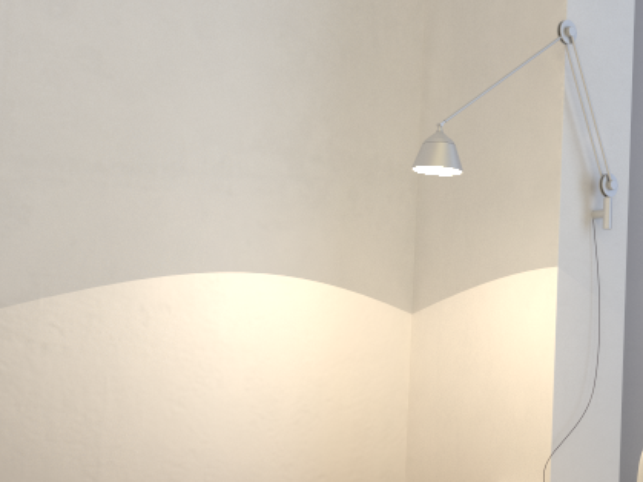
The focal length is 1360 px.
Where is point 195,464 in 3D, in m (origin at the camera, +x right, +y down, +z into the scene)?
(-0.39, 0.71, 4.35)

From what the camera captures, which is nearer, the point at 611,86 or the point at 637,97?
the point at 611,86

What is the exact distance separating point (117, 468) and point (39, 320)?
51 centimetres

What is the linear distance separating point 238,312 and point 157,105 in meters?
0.70

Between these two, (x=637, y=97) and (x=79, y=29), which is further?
(x=637, y=97)

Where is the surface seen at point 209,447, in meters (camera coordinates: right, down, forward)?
(-0.35, 0.66, 4.39)

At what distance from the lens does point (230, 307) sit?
14.7 feet

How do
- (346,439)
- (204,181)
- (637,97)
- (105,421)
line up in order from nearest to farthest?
(105,421) → (204,181) → (346,439) → (637,97)

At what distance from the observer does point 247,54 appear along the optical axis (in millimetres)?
4567

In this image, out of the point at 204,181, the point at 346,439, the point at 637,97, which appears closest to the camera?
the point at 204,181

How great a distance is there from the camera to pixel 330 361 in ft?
15.4

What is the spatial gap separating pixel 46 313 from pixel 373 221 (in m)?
1.27

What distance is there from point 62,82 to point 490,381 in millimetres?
1674

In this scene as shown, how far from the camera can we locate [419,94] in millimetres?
5025

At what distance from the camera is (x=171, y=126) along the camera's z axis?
4376 mm

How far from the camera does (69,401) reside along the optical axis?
411 centimetres

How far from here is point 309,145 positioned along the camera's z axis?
4.70m

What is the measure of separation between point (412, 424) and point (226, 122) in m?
1.27

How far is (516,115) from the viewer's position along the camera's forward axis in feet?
15.2

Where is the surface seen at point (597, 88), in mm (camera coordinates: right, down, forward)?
(933, -519, 4568)

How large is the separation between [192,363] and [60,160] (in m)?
0.75

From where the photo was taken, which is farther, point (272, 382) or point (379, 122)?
point (379, 122)

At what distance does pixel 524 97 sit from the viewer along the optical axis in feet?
15.1
